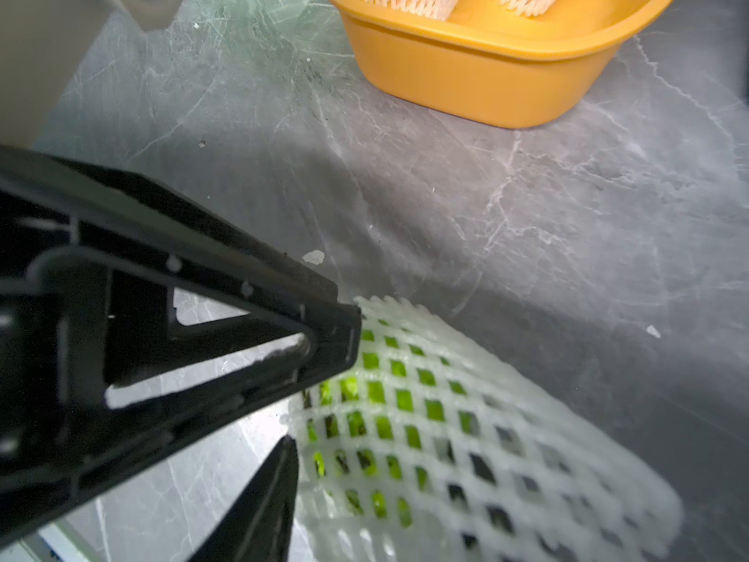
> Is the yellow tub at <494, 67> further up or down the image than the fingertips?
In the image, the yellow tub at <494, 67> appears further up.
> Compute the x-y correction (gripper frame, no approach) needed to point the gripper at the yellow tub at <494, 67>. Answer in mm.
It's 57 millimetres to the right and 102 millimetres up in the gripper's frame.
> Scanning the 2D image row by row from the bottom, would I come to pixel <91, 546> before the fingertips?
Yes.
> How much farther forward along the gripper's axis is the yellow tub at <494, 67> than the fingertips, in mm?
Looks like 101 millimetres.
